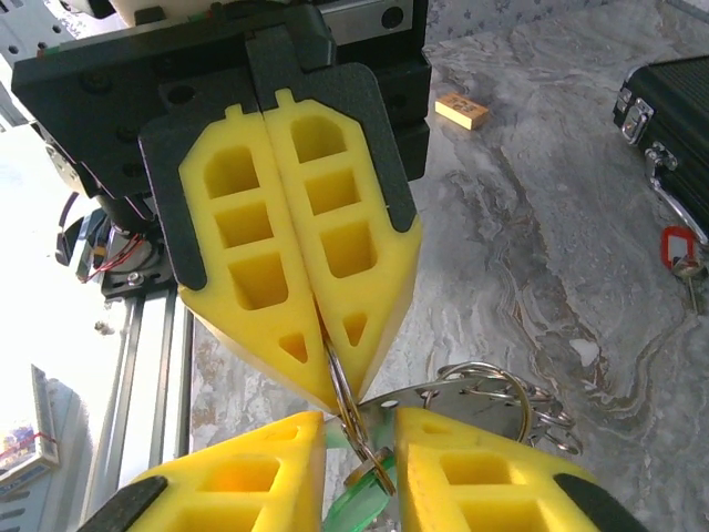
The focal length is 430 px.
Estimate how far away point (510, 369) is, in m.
0.309
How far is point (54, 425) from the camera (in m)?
0.325
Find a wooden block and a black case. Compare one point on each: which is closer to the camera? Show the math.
Wooden block: at (454, 105), depth ≈ 50.8 cm
Black case: at (660, 111), depth ≈ 38.4 cm
Depths: 38.4 < 50.8
Closer: black case
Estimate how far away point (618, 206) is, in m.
0.395
